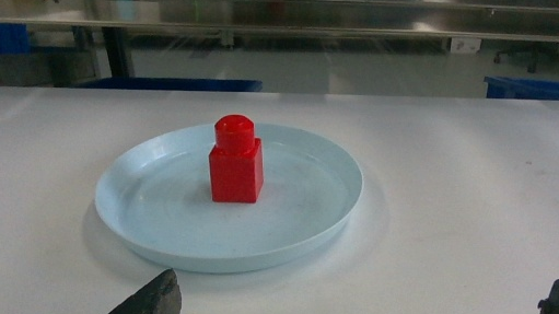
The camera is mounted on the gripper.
Horizontally, the pale blue plate is offset from the gripper to the left.
The pale blue plate lies at roughly 30.0 centimeters from the camera.
